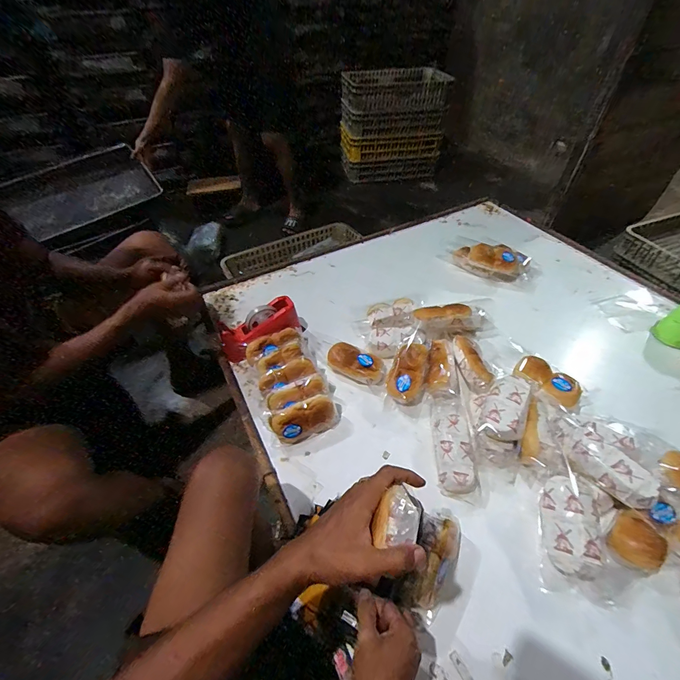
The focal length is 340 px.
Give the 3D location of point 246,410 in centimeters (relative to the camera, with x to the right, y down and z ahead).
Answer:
(-21.1, 16.0, 76.4)

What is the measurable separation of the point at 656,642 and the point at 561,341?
1.933 ft

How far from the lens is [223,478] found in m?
0.454

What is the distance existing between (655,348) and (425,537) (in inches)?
30.76

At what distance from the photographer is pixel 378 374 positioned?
2.600 ft

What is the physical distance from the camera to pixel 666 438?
688 mm

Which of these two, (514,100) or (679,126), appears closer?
(679,126)

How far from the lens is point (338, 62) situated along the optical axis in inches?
79.04

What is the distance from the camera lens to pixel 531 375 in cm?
74.3

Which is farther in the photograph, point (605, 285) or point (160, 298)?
point (605, 285)

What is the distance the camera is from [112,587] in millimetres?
697

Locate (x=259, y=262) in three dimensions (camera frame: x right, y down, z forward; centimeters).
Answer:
(-33.9, -32.8, 142.9)

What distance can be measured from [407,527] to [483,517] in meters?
0.360

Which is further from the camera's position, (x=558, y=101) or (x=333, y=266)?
(x=558, y=101)

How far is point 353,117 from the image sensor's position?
1.956m

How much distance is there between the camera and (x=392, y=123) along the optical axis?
199.5cm

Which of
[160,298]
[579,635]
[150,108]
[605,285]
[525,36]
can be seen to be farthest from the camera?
[525,36]

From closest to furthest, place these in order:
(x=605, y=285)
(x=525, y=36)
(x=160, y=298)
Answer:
1. (x=160, y=298)
2. (x=605, y=285)
3. (x=525, y=36)

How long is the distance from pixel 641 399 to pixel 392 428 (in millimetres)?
559

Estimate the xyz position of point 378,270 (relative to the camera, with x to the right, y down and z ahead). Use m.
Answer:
(0.125, -0.224, 1.096)

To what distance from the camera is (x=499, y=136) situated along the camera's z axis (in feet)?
7.015

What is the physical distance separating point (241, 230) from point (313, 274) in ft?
3.296

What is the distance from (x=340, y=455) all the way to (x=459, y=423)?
248mm
